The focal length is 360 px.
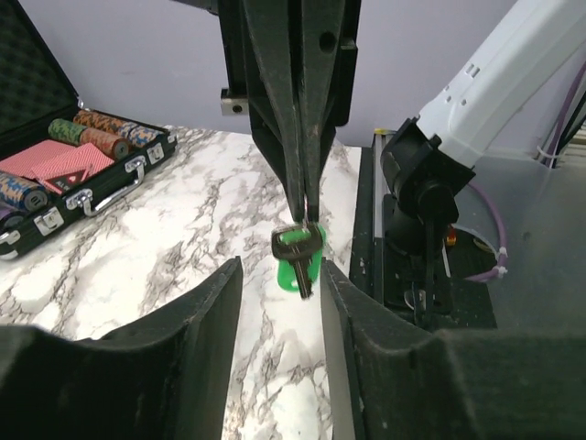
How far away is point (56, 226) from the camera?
0.429 meters

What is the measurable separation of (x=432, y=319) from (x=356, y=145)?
16.63 inches

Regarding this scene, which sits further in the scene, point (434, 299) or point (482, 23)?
point (482, 23)

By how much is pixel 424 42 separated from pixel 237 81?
479 mm

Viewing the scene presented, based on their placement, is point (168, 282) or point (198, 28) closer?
point (168, 282)

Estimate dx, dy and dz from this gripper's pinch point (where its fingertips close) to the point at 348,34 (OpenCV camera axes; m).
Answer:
(0.035, -0.120, 0.042)

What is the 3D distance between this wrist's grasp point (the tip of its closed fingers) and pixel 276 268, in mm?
269

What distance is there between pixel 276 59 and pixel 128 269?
1.083 feet

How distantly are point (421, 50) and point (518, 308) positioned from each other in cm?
42.0

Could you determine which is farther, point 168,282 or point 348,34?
point 168,282

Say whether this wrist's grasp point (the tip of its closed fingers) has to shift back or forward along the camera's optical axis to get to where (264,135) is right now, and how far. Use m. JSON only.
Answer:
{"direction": "forward", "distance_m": 0.057}

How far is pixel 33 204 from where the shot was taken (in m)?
0.445

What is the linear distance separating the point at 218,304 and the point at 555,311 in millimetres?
413

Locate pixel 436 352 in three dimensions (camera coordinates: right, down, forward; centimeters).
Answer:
(1.4, 1.3, 3.6)

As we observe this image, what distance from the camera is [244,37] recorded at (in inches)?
6.68

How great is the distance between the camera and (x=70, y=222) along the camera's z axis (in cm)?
45.1

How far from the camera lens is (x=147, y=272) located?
40.2 cm

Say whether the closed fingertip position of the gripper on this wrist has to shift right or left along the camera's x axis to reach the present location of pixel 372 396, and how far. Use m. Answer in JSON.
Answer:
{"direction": "right", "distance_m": 0.018}

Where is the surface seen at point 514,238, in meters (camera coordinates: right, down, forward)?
(0.285, 0.019, 0.464)

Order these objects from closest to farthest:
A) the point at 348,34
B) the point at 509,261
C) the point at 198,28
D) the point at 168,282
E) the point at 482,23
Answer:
the point at 348,34, the point at 168,282, the point at 509,261, the point at 482,23, the point at 198,28

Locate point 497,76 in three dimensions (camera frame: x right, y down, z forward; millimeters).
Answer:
(165, -121, 290)

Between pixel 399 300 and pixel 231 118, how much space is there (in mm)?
485

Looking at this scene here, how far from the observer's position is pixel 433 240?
38.4 cm

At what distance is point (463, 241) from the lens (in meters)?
0.463

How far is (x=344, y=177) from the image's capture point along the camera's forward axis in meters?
0.565

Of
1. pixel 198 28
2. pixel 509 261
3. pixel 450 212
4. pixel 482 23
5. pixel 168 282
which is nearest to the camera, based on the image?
pixel 450 212

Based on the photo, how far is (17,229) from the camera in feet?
1.286
